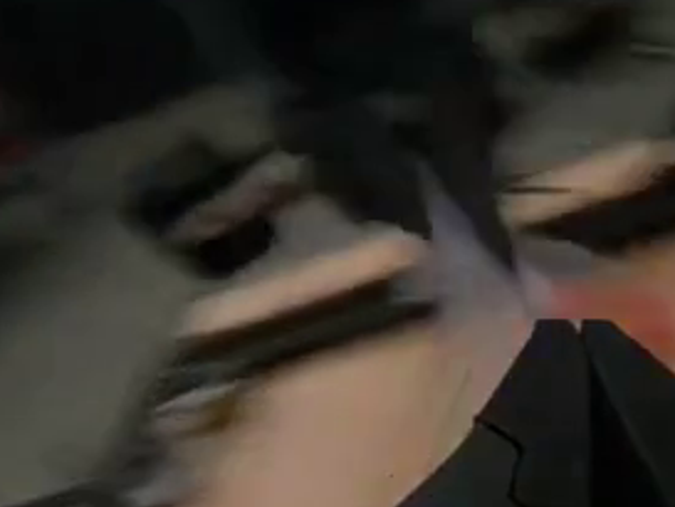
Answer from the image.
Find the depth of the point at (x=63, y=411). (in cm) Roughly is fine. Number only. 262
What's the depth to the point at (x=493, y=441)? (in cm) Roughly is fine. Number only. 7
Report the depth value at the point at (x=92, y=327). (in cm) Roughly is fine. Number only. 303
Calculate the distance from the point at (x=315, y=50) to the point at (x=92, y=327). (in cm) Roughly is fine. Number only. 290
i need the depth for the point at (x=525, y=478)
(in cm) Roughly is fine. Number only. 6
